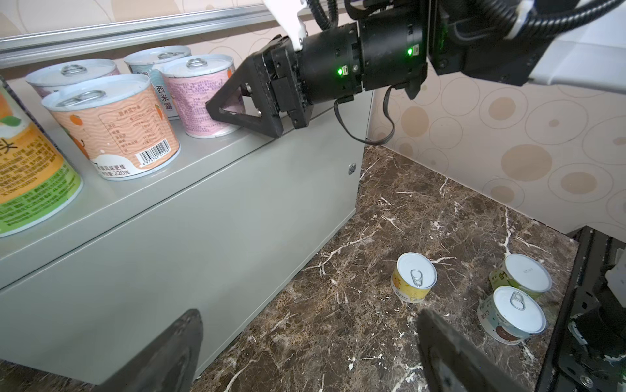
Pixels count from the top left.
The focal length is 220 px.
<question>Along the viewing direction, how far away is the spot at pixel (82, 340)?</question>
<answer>8.1 inches</answer>
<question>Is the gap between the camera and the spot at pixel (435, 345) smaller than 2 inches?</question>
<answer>no</answer>
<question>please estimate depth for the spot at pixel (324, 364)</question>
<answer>15.3 inches</answer>
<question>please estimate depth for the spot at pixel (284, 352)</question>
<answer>15.9 inches</answer>
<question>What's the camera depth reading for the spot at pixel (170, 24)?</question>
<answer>15.3 inches</answer>
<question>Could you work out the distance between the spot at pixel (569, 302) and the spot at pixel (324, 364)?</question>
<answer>20.2 inches</answer>
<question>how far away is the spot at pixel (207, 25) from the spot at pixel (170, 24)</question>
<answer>2.5 inches</answer>
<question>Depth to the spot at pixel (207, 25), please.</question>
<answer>16.7 inches</answer>
